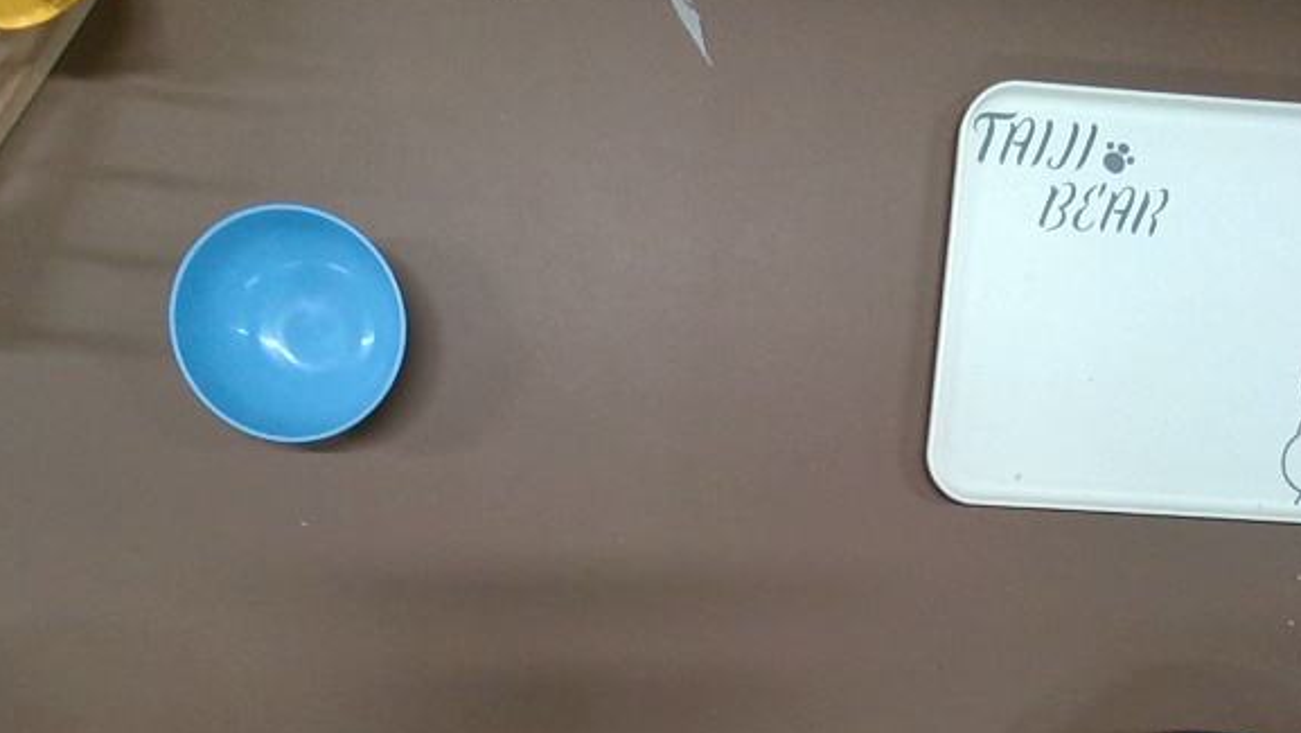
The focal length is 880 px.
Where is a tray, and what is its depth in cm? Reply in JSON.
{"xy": [1146, 332], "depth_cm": 56.6}
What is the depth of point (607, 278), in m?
0.550
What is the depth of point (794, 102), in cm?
54.0
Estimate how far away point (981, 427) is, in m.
0.570
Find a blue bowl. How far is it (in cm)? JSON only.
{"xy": [289, 314], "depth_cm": 53.5}
